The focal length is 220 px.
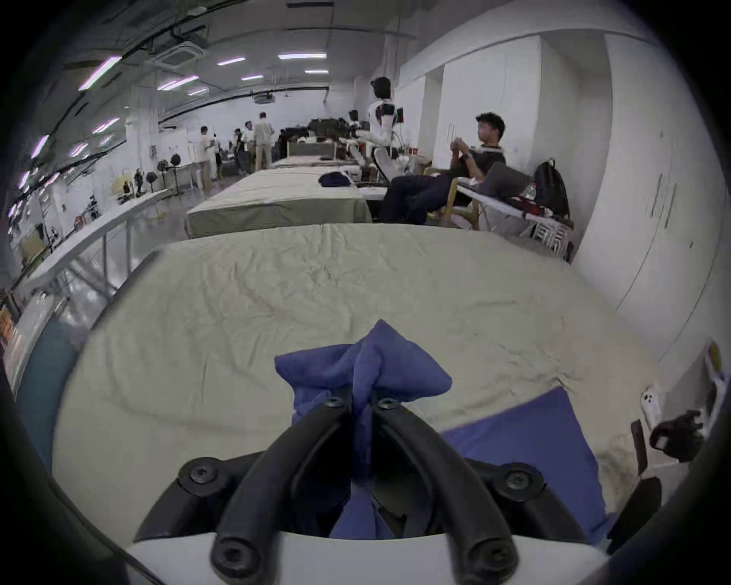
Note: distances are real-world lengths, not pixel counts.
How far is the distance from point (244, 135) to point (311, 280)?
609.5 centimetres

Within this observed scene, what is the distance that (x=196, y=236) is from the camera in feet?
3.442

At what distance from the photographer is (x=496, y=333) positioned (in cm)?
42.3

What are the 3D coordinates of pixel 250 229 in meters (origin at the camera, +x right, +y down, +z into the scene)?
(-0.680, -0.378, 1.132)

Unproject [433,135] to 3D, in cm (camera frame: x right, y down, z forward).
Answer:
(116.2, -270.3, 294.3)

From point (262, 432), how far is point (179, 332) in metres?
0.286

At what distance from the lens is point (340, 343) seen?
1.232 feet

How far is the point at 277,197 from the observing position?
1.125 metres

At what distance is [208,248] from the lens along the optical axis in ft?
1.982

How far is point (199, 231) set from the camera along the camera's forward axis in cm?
104.4

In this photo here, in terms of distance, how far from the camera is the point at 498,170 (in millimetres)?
841

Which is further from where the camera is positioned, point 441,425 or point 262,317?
point 262,317

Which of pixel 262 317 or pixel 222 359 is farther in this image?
pixel 262 317

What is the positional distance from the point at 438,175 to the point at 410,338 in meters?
1.566

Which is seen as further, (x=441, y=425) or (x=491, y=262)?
(x=491, y=262)

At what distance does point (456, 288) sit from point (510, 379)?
277 mm

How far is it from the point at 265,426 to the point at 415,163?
3.714 m

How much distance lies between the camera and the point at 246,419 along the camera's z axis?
24.5 centimetres

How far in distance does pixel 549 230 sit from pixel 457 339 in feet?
5.121

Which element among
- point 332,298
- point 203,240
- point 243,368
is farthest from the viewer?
point 203,240

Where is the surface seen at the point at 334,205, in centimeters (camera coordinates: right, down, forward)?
(-17.9, -50.5, 116.6)

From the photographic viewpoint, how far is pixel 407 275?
1.850 feet

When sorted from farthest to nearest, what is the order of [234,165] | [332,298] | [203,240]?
[234,165]
[203,240]
[332,298]
